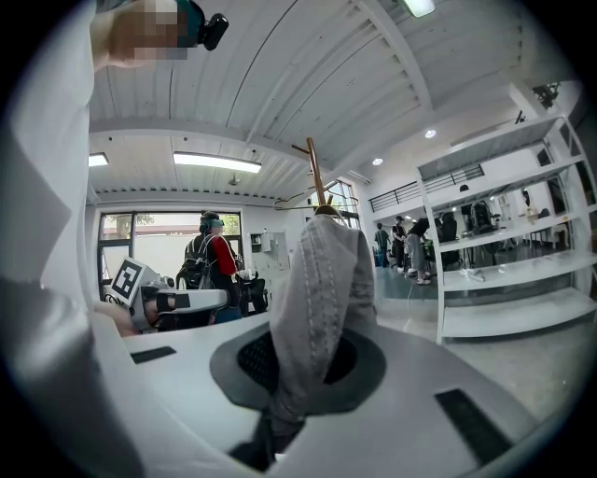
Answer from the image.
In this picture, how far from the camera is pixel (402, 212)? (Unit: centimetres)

~568.6 centimetres

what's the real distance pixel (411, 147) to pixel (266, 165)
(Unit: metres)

~5.865 metres

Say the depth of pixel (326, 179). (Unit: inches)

~109.7 inches

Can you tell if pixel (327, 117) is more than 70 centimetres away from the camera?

Yes

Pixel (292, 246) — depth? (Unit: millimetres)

~3626 millimetres

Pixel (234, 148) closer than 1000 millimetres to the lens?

No

